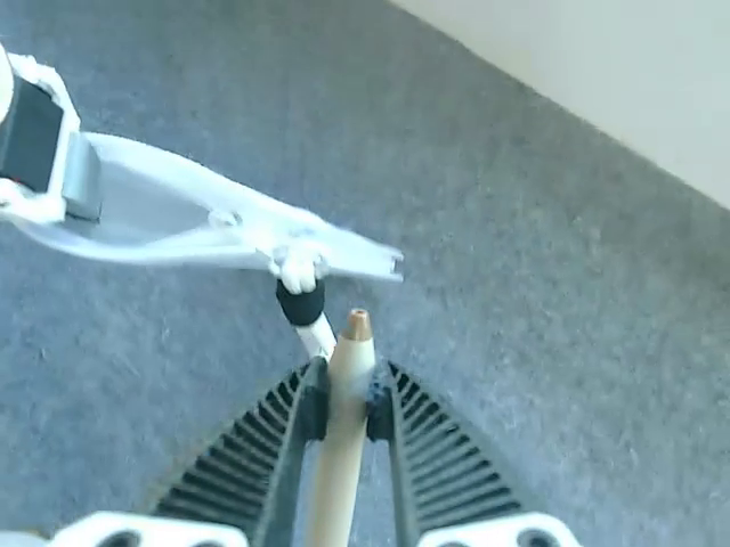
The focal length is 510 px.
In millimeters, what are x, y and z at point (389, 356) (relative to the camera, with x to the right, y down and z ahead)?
(8, 59, 371)

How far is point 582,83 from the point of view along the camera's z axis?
46.1cm

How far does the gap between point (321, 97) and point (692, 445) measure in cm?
41.1

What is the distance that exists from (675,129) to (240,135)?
14.67 inches

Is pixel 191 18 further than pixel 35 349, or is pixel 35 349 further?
pixel 191 18

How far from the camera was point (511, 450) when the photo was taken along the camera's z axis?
34.4cm

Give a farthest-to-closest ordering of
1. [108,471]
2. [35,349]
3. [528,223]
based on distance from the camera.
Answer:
[528,223] > [35,349] > [108,471]

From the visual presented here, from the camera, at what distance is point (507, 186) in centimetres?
44.6

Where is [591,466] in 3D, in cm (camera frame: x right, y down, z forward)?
(14.2, 12.8, 34.3)

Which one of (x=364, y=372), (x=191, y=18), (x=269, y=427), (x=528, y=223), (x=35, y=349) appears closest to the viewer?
(x=269, y=427)

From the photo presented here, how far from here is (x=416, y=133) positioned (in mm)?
468

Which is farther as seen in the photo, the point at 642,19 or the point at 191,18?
the point at 191,18

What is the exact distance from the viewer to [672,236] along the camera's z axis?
43.0 cm

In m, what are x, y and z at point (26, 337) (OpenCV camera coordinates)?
(-0.249, 0.045, 0.365)

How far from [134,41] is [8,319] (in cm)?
29.4

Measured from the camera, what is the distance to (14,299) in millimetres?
378

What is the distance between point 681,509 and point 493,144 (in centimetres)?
31.6

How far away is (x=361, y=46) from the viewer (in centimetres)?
51.6

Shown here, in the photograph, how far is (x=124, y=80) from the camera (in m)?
0.481

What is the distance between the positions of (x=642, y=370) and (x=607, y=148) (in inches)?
8.16

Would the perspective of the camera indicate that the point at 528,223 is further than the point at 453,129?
No

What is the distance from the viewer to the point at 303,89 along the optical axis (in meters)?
0.486

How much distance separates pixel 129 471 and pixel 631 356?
35.4cm
